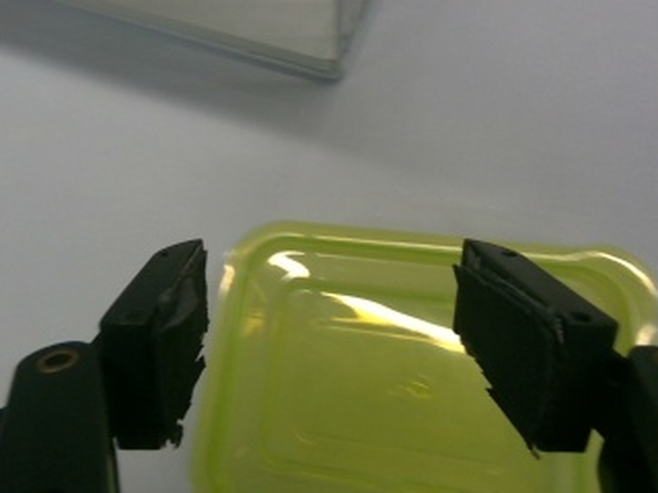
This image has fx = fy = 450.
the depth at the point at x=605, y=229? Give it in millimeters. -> The point at x=605, y=229 sits about 225 millimeters away.
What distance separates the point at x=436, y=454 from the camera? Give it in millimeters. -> Around 196 millimeters.
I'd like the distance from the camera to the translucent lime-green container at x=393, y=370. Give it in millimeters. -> Looks like 207 millimeters.
